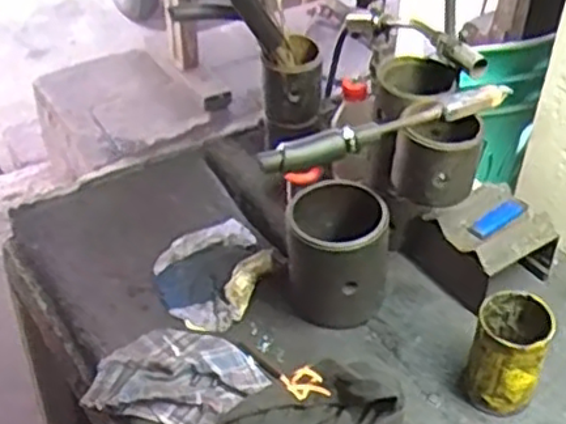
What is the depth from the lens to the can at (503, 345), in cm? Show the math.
Edge pixels: (527, 292), (487, 412)
Real size across the view ≈ 13.2 cm
Size in pixels = √((527 - 487)² + (412 - 292)²) = 126 px
Focal length ≈ 800 px
Depth = focal length × real size / size in pixels = 800 × 13.2 / 126 = 83.8 cm
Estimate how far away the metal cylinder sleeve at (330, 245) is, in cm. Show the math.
Edge pixels: (336, 180), (336, 329)
Real size across the view ≈ 16.9 cm
Size in pixels = 329 - 180 = 149 px
Depth = focal length × real size / size in pixels = 800 × 16.9 / 149 = 90.7 cm
